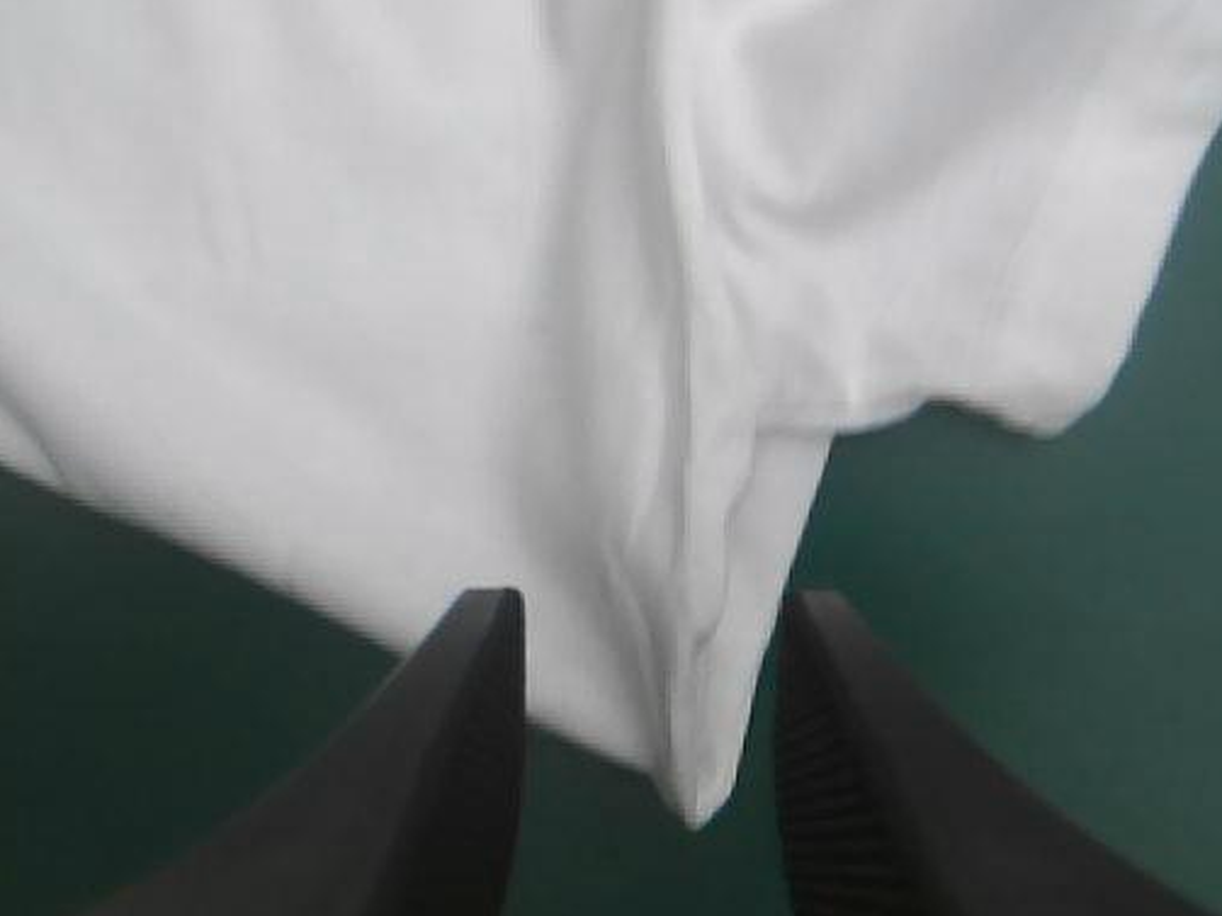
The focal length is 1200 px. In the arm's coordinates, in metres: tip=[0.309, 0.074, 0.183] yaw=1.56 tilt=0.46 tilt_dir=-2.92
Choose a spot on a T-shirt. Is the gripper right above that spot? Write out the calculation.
T-shirt: at (414, 222)
Spot straight below the gripper: (695, 591)
Gap right in the picture ≈ -0.054 m
Gap up in the picture ≈ 0.065 m
Picture right, in the arm's axes = (cos(yaw), sin(yaw)) = (cos(1.56), sin(1.56)) = (0.011, 1.000)
Picture up, in the arm's axes = (-sin(yaw), cos(yaw)) = (-1.000, 0.011)
Move = gap right · picture right + gap up · picture up = -0.054 · (0.011, 1.000) + 0.065 · (-1.000, 0.011) = (-0.066, -0.053) m
Target = tip + move = (0.309, 0.074) + (-0.066, -0.053) = (0.243, 0.021) m
Distance to move = √((-0.066)² + (-0.053)²) = 0.085 m
Lined up (within 0.02 m)? 0.085 ≥ 0.02, so no
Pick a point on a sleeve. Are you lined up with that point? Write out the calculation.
Sleeve: at (975, 47)
Spot straight below the gripper: (695, 591)
Gap right in the picture ≈ 0.046 m
Gap up in the picture ≈ 0.093 m
Picture right, in the arm's axes = (cos(yaw), sin(yaw)) = (cos(1.56), sin(1.56)) = (0.011, 1.000)
Picture up, in the arm's axes = (-sin(yaw), cos(yaw)) = (-1.000, 0.011)
Move = gap right · picture right + gap up · picture up = 0.046 · (0.011, 1.000) + 0.093 · (-1.000, 0.011) = (-0.092, 0.047) m
Target = tip + move = (0.309, 0.074) + (-0.092, 0.047) = (0.217, 0.121) m
Distance to move = √((-0.092)² + 0.047²) = 0.103 m
Lined up (within 0.02 m)? 0.103 ≥ 0.02, so no
